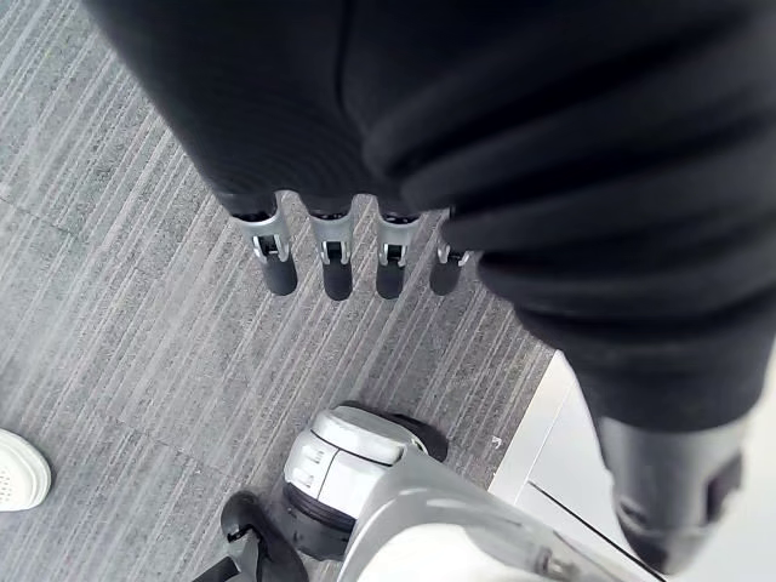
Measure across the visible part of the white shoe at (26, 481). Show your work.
Physical size ≈ 10.1 cm
Edge pixels: (26, 440), (26, 509)
Apparent size = 509 − 440 = 69 px
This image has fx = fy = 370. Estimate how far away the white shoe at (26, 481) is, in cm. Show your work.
Depth = focal length × physical size ÷ apparent size = 370 × 10.1 ÷ 69 = 54.2 cm
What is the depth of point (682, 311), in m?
0.062
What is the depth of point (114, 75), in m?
0.542
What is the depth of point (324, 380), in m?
0.561
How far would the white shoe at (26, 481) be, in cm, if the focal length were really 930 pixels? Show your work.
Depth = focal length × physical size ÷ apparent size = 930 × 10.1 ÷ 69 = 136.1 cm
